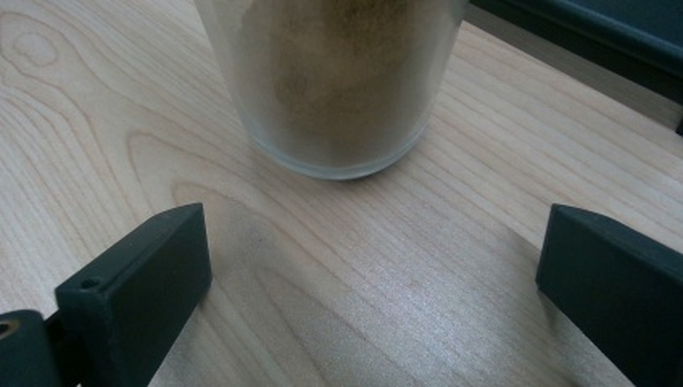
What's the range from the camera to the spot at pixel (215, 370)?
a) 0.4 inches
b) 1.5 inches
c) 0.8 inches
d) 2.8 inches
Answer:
d)
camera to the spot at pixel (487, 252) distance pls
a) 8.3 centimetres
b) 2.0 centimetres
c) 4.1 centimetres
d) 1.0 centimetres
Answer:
a)
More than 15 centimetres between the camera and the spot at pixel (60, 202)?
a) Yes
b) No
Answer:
b)
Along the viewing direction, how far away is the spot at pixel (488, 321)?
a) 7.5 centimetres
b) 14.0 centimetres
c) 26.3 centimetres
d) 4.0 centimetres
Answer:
a)
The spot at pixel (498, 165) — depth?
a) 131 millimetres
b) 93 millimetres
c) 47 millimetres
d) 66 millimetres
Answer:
b)
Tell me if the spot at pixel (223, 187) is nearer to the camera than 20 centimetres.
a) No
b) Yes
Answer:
b)
